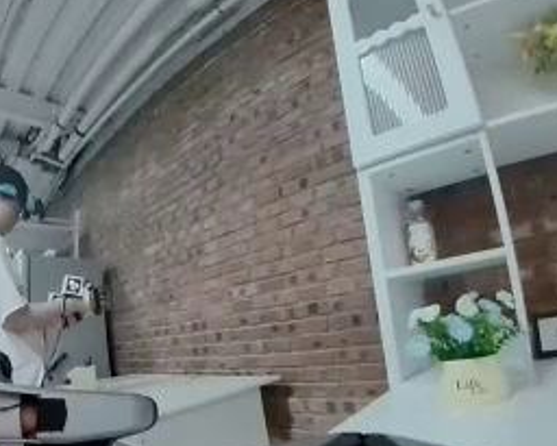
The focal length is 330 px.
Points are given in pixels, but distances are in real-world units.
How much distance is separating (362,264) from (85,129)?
2.401 m

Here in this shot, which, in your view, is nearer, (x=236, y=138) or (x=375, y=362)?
(x=375, y=362)

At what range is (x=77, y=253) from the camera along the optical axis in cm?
261.2

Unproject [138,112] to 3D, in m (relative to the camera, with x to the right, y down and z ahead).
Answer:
(-1.022, -0.797, 2.368)

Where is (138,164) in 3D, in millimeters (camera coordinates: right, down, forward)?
(-927, -391, 2195)

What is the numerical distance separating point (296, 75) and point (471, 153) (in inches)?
37.48

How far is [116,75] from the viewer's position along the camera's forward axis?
6.710ft

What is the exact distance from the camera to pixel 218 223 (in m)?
1.537

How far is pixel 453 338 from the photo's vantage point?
43.1cm

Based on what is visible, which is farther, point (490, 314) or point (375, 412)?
point (375, 412)

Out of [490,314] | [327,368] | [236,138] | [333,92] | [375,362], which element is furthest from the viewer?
[236,138]

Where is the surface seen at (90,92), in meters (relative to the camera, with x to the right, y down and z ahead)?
(-1.369, -0.938, 2.285)

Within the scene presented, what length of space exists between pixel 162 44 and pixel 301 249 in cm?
150.4

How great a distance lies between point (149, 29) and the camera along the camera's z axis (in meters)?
1.880

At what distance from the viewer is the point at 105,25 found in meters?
2.045

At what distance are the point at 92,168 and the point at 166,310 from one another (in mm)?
1776

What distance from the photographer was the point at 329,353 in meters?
1.060

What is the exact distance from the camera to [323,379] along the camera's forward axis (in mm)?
1059

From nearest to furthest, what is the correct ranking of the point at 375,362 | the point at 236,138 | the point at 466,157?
the point at 466,157 < the point at 375,362 < the point at 236,138

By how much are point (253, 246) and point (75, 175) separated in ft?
8.687

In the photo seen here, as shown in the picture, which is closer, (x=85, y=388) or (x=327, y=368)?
(x=327, y=368)

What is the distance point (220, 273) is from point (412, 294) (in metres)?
0.929

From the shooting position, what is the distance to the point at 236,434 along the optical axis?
95.4 cm
